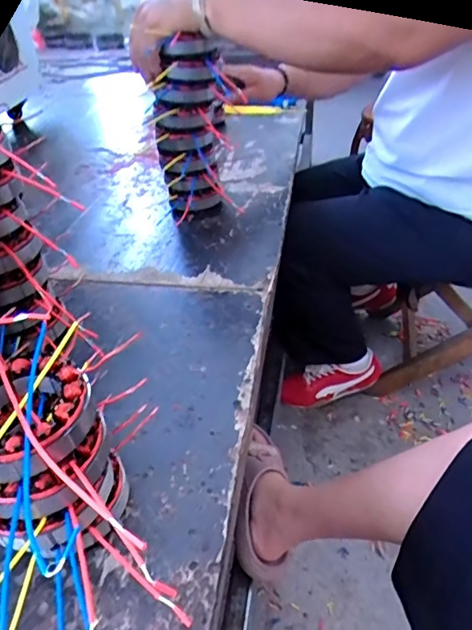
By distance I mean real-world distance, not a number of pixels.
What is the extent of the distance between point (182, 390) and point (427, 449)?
29.2 centimetres

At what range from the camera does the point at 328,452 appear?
1.04 metres

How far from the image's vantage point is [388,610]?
80.2cm

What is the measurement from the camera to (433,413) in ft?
3.65

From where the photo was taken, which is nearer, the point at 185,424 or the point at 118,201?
the point at 185,424

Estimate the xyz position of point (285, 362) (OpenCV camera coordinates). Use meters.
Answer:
(0.117, 0.113, 1.158)

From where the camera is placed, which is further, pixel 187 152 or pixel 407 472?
pixel 187 152

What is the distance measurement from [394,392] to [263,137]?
63.6 cm

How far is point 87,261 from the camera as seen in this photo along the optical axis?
68.0 cm

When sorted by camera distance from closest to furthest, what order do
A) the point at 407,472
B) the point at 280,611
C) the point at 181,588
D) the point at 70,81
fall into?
the point at 181,588
the point at 407,472
the point at 280,611
the point at 70,81

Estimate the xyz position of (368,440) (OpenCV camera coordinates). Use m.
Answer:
(0.286, 0.271, 1.057)

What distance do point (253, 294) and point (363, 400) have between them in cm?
65.0

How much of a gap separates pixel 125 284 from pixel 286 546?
0.43m

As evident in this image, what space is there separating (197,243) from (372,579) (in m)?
0.64

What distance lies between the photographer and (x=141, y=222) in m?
0.78

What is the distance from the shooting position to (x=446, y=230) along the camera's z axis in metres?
0.88

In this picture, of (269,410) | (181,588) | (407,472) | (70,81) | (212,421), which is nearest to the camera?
(181,588)

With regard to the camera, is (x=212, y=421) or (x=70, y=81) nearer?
(x=212, y=421)

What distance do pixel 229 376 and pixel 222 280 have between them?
0.17 meters

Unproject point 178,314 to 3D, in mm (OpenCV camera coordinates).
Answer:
(-67, 0, 574)

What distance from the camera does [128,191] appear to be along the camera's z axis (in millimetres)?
890

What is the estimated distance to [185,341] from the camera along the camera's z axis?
53.5 cm

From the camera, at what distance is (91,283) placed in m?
0.64
